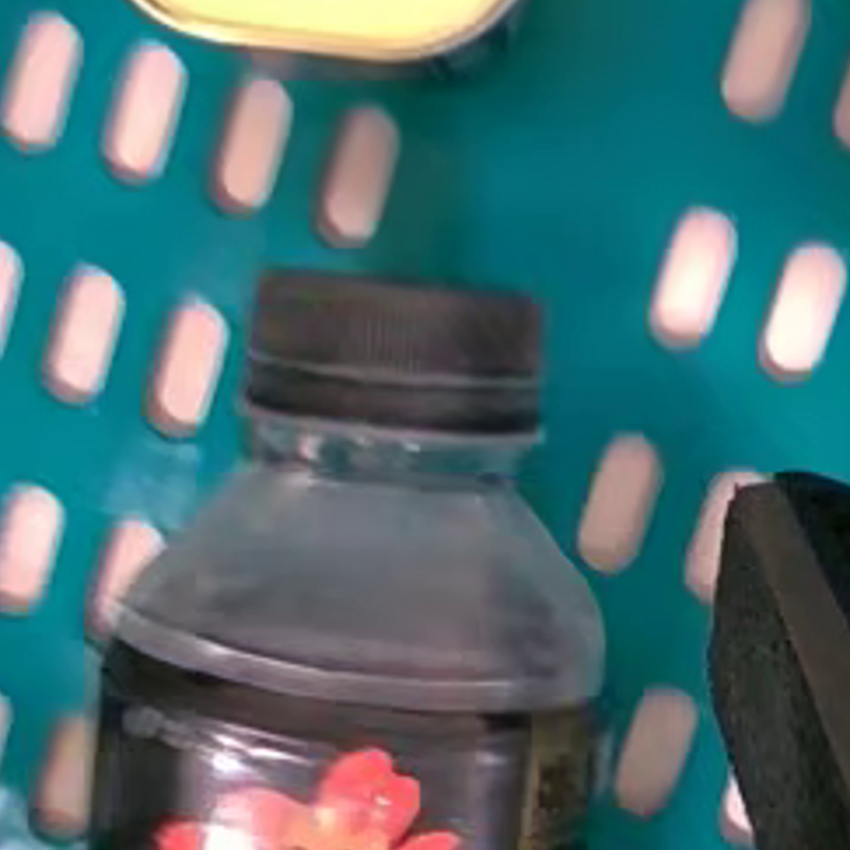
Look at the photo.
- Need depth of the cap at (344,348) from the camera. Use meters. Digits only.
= 0.165
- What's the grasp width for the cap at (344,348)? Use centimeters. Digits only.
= 1.7
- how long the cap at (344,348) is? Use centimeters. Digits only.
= 3.6
